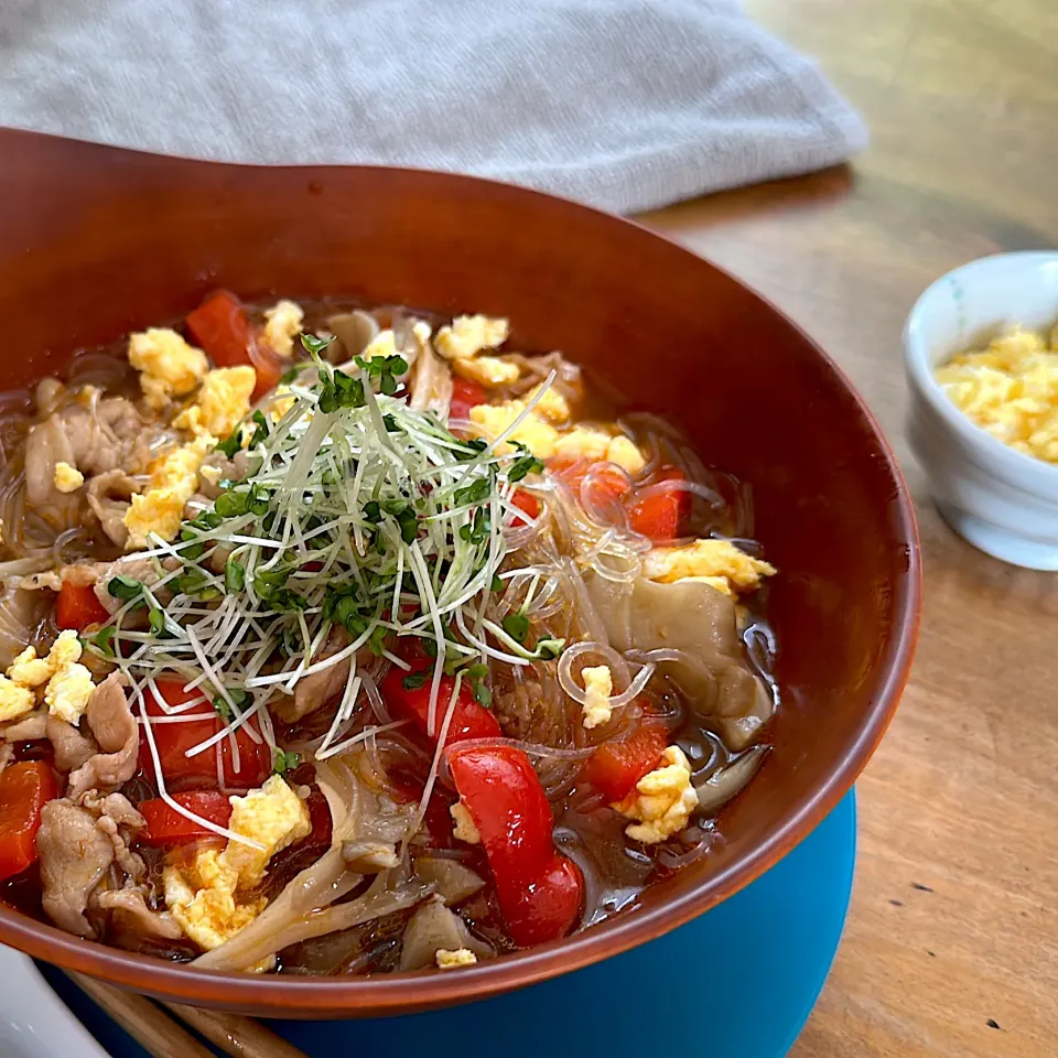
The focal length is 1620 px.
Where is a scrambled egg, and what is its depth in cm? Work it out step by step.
Location: (235, 867)
Endpoints: (184, 931), (292, 790)
Size in pixels = √((292 − 184)² + (931 − 790)²) = 178 px
True size ≈ 3.3 cm
Depth = focal length × true size / size in pixels = 1620 × 3.3 / 178 = 30.0 cm
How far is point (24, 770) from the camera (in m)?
0.311
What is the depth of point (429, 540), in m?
0.326
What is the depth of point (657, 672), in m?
0.337
